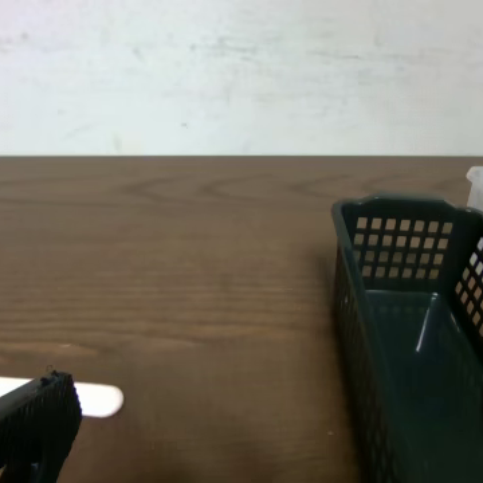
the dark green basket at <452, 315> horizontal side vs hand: Right
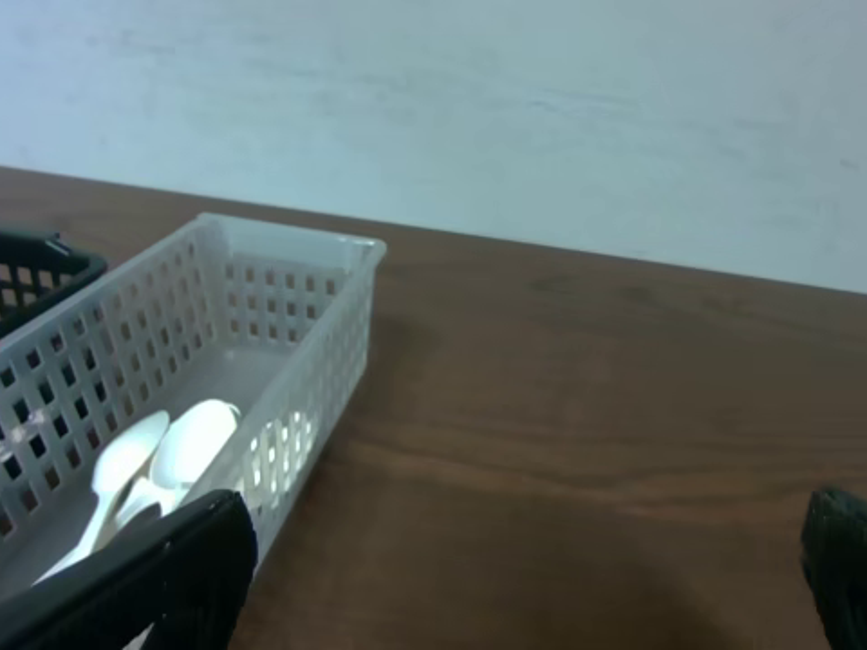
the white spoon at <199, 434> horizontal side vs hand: Left
